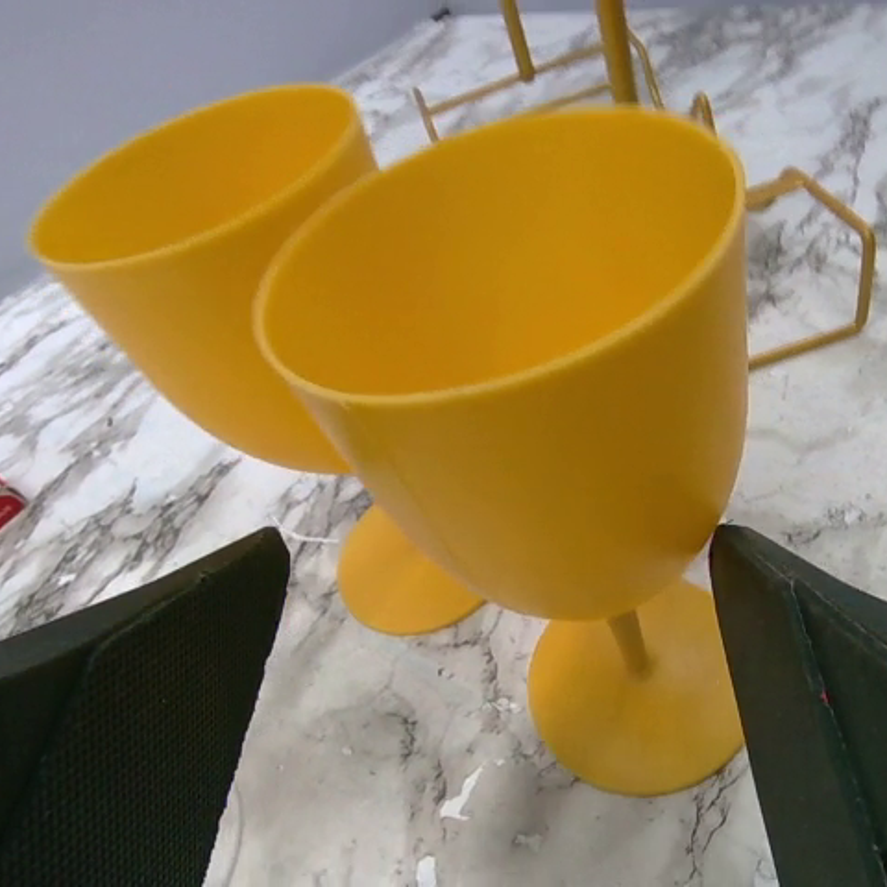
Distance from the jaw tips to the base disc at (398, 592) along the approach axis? 5.6 centimetres
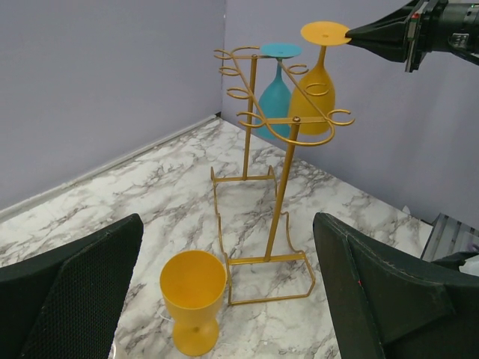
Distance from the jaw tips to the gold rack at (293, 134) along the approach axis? 19.5 centimetres
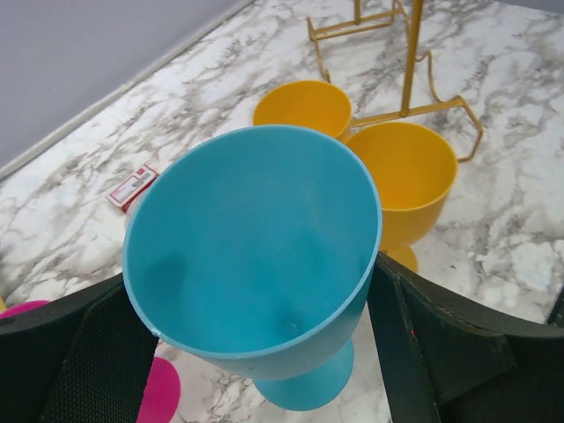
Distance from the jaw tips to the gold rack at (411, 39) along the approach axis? 27.8 centimetres
